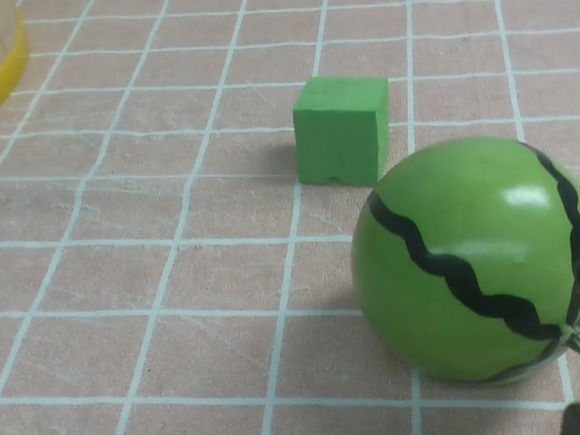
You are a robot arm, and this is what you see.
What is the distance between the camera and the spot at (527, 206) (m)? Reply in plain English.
The camera sees the spot at (527, 206) at a depth of 0.231 m.
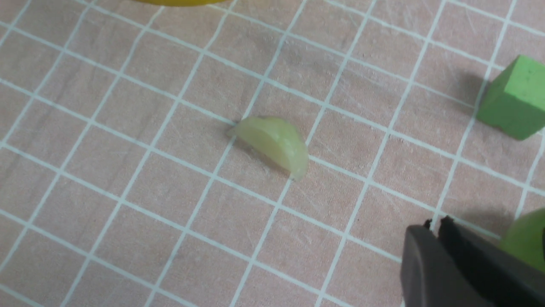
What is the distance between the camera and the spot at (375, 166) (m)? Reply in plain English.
The camera sees the spot at (375, 166) at a depth of 0.268 m.
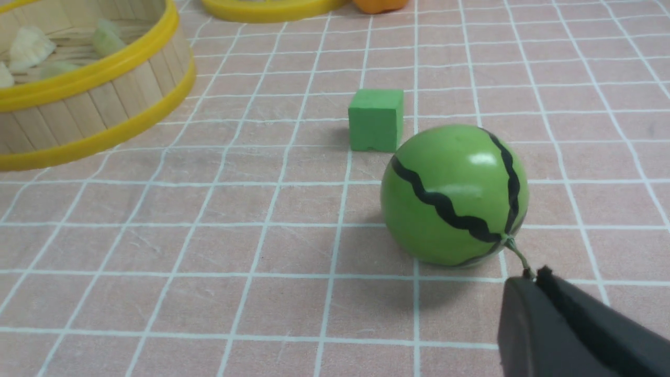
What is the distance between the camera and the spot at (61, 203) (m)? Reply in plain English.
The camera sees the spot at (61, 203) at a depth of 0.352 m.
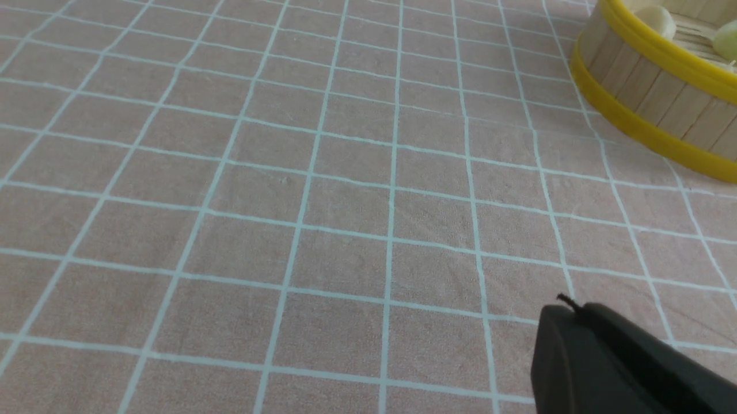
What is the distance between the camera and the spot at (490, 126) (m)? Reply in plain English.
The camera sees the spot at (490, 126) at a depth of 0.385 m.
